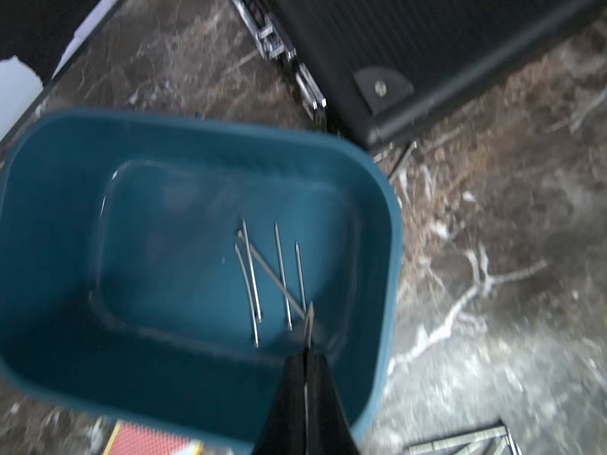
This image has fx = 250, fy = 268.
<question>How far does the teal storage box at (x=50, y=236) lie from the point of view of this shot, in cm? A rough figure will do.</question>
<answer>Around 19 cm.</answer>
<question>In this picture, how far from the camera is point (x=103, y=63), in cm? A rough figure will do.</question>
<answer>Around 23 cm.</answer>
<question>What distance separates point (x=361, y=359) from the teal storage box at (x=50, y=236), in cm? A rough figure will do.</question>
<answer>Around 23 cm.</answer>
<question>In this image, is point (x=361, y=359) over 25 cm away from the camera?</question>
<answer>No.</answer>
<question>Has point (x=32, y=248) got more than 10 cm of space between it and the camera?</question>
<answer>Yes.</answer>
